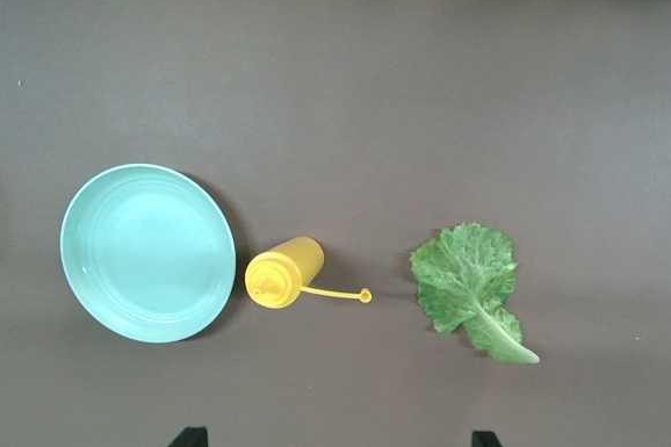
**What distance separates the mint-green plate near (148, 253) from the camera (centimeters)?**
51.3

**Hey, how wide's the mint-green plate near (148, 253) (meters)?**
0.200

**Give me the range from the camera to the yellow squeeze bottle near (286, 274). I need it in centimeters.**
36.2

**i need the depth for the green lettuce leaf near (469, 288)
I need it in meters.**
0.484

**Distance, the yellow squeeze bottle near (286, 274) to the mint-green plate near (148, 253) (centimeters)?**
24.3

